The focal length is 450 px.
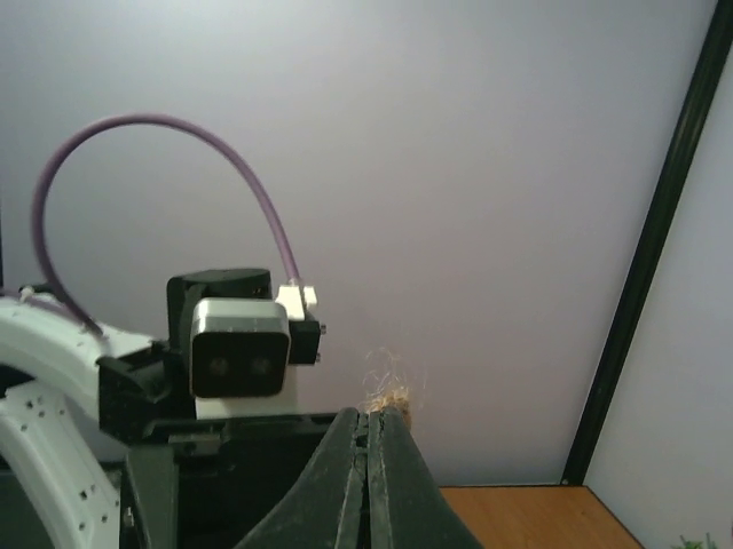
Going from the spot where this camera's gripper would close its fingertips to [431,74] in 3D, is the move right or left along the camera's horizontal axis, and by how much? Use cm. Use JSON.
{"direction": "right", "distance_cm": 9.4}

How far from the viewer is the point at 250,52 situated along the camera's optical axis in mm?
600

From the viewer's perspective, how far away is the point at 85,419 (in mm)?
685

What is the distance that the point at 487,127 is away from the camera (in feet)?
2.270

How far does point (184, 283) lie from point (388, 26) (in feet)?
1.665

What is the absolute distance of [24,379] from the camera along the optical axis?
430 millimetres

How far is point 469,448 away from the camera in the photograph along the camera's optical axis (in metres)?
0.863

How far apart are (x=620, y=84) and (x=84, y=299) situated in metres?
0.894

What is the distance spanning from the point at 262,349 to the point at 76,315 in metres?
0.290

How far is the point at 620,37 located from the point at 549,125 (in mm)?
172

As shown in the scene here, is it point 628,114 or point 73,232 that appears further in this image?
point 628,114

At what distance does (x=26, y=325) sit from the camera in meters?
0.379

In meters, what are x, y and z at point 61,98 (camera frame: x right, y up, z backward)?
(-0.397, 0.226, -0.577)

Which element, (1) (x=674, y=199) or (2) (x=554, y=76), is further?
(1) (x=674, y=199)

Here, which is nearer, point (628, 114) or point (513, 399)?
point (628, 114)

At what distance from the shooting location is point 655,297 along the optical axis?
2.592 feet

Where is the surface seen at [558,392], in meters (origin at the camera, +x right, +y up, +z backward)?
(0.376, -0.236, -0.871)

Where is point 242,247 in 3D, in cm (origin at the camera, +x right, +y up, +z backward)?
(-18.5, 3.7, -67.1)

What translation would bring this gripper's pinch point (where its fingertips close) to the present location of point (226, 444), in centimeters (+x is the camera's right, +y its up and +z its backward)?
(-6.5, -4.5, -10.6)

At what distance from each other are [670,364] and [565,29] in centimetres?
57.2

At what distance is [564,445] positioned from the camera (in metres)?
0.912

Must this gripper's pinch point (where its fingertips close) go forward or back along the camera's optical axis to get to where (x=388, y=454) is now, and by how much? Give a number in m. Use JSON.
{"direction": "back", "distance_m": 0.026}

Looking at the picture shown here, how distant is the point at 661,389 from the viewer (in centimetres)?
76.2

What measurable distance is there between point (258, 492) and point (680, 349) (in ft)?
2.549

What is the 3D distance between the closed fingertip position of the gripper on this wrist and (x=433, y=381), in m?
0.735

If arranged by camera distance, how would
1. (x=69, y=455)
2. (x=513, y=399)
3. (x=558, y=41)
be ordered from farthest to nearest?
1. (x=513, y=399)
2. (x=558, y=41)
3. (x=69, y=455)

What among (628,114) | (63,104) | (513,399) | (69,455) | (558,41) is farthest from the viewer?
(513,399)
